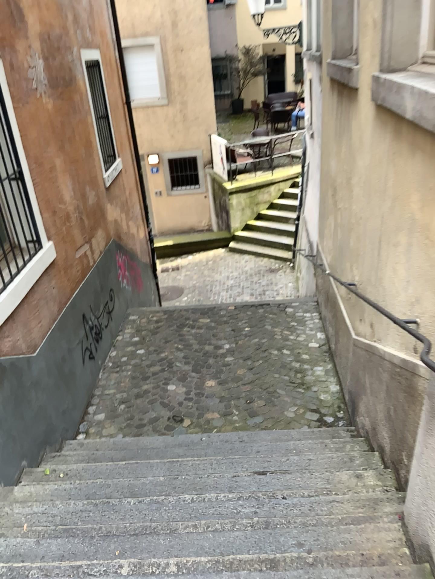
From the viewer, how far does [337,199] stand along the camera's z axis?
171 inches

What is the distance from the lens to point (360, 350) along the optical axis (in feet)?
11.3

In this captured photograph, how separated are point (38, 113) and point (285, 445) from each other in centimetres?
326

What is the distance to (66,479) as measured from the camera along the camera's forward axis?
295 centimetres

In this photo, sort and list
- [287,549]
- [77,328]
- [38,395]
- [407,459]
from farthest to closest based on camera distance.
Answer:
[77,328] > [38,395] > [407,459] > [287,549]

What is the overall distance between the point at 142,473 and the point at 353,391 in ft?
5.70

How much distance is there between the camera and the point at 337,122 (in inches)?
167

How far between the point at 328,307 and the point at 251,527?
3.02 metres

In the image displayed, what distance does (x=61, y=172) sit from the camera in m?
4.28

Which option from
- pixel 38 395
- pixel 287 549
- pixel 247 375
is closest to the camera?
pixel 287 549

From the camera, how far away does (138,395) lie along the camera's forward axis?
4.56 meters

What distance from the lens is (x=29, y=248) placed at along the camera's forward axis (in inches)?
142

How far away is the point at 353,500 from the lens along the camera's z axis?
240 cm

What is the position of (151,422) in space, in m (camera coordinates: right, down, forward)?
(-0.55, 1.20, 4.14)

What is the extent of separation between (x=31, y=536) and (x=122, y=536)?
41 centimetres

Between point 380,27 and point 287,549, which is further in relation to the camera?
point 380,27

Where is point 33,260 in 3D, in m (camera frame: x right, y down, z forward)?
(-1.33, -0.17, 3.52)

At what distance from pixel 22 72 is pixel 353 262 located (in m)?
2.90

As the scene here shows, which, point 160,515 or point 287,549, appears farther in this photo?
point 160,515

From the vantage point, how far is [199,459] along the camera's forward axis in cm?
325

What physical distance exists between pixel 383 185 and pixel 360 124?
2.00ft

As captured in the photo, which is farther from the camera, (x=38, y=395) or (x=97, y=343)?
(x=97, y=343)

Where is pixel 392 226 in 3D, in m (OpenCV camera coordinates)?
(0.93, -0.30, 2.56)
